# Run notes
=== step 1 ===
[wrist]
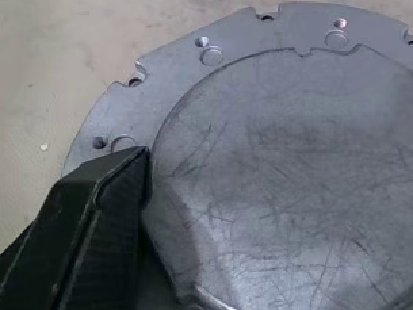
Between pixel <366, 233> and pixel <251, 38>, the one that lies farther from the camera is pixel <251, 38>.
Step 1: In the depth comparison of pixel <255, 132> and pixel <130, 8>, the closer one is pixel <255, 132>.
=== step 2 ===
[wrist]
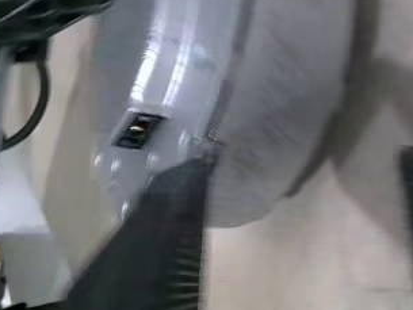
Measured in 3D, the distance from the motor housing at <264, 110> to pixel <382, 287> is 4.8 centimetres.
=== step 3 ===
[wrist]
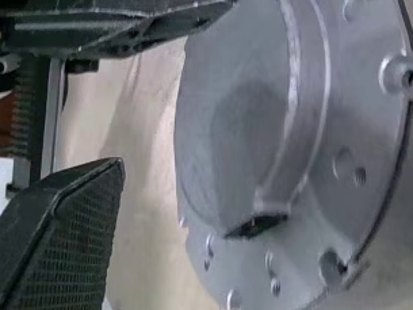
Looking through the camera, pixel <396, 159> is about 7.8 centimetres away.
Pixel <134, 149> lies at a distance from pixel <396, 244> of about 20.3 centimetres.
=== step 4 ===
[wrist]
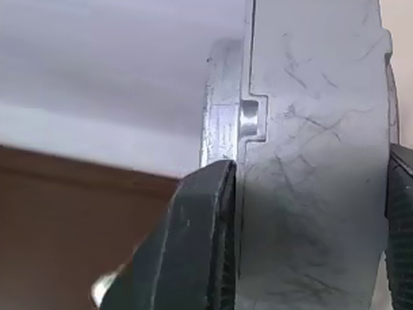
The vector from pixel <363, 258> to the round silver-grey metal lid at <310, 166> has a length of 2.0 centimetres.
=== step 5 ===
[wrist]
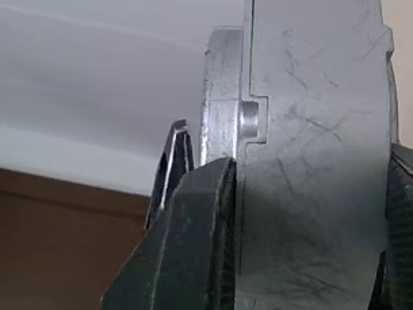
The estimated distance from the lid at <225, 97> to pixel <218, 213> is 3.3 centimetres.
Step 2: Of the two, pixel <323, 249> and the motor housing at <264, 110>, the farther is pixel <323, 249>.
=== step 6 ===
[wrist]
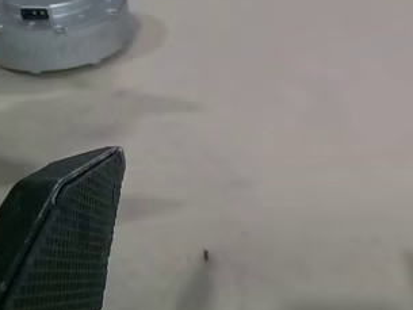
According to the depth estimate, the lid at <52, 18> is 31.0 centimetres from the camera.
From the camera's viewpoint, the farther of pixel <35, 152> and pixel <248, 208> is pixel <35, 152>.
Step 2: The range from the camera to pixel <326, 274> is 13.3 centimetres.
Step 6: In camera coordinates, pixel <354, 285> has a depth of 19.3 centimetres.
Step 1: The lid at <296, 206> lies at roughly 9.5 centimetres from the camera.
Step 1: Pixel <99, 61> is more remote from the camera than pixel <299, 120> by 5.3 centimetres.
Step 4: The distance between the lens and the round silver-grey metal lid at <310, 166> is 9.0 centimetres.
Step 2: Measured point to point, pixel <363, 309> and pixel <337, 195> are 2.7 centimetres apart.
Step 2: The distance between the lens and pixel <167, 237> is 7.3 centimetres.
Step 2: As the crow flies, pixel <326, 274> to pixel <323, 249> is 0.6 centimetres.
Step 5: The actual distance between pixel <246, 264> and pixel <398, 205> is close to 2.9 centimetres.
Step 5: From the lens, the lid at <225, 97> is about 10.3 centimetres away.
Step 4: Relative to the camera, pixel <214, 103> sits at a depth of 10.9 centimetres.
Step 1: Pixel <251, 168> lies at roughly 10.0 centimetres from the camera.
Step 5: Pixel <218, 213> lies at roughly 7.7 centimetres from the camera.
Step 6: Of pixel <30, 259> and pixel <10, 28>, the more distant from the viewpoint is pixel <10, 28>.
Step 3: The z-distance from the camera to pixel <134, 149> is 27.7 centimetres.
